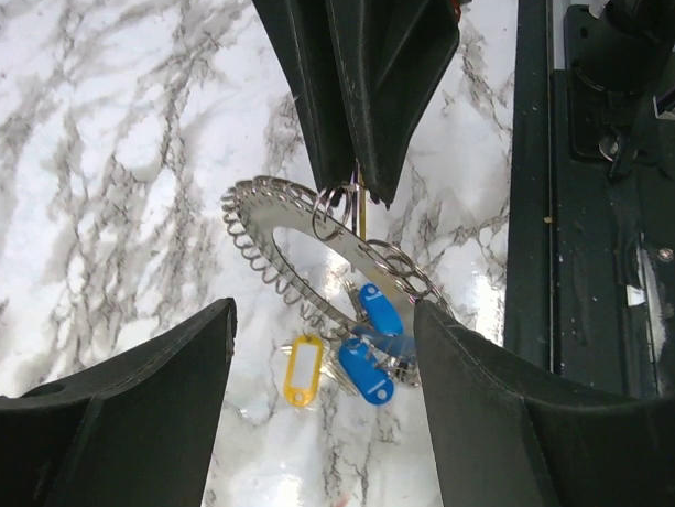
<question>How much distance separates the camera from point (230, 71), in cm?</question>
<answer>About 43.9 cm</answer>
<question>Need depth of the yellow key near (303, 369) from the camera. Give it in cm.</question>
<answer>About 29.8 cm</answer>
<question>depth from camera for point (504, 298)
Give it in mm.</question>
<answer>About 315 mm</answer>
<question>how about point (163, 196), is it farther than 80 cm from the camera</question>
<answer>Nope</answer>
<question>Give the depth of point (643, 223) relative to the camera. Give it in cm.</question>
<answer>About 33.1 cm</answer>
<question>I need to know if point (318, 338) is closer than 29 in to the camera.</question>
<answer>Yep</answer>
